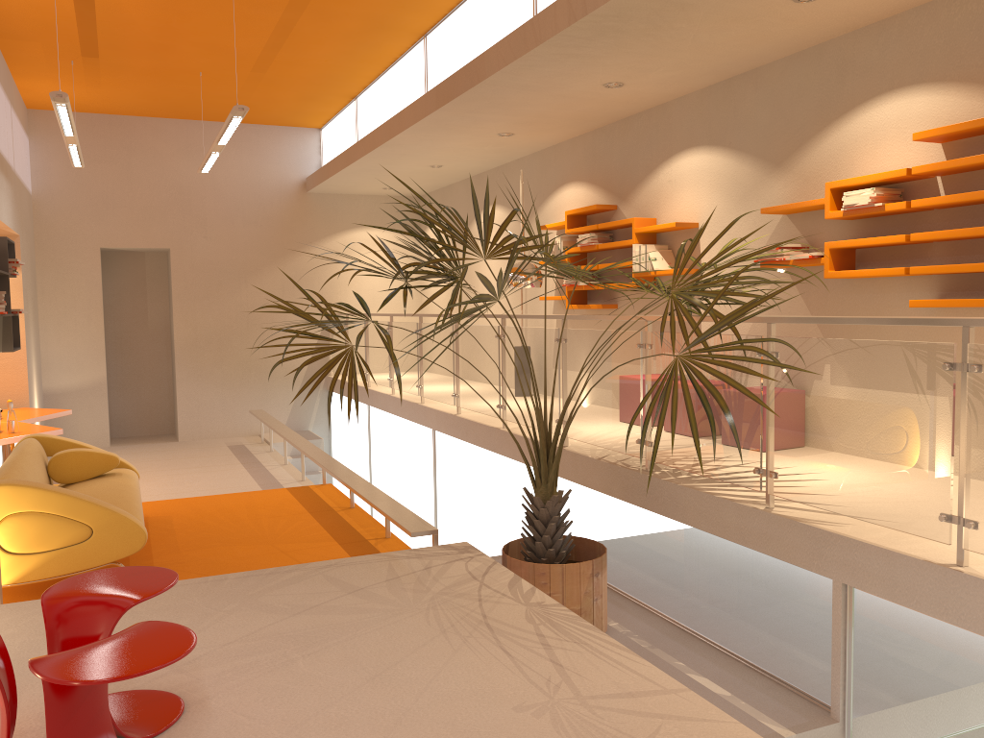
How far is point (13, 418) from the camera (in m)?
7.179
